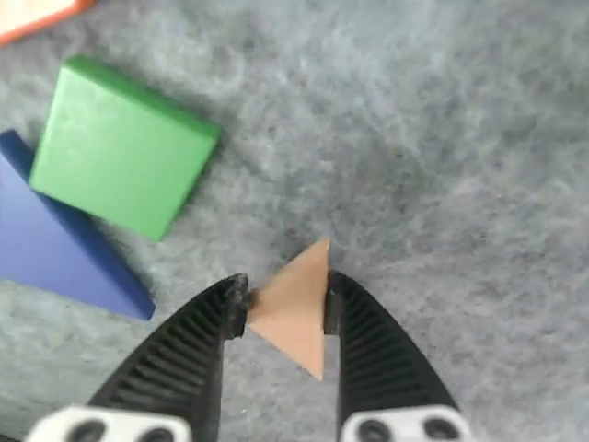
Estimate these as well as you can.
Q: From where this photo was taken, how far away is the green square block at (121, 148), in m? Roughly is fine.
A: 0.10 metres
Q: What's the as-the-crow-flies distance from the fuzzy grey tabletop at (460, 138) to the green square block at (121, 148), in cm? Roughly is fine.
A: 8 centimetres
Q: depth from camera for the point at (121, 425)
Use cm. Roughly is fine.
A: 7 centimetres
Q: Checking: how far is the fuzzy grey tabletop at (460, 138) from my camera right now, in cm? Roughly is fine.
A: 10 centimetres
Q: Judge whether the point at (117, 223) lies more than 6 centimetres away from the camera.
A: yes
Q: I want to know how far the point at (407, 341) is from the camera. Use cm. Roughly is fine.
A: 10 centimetres
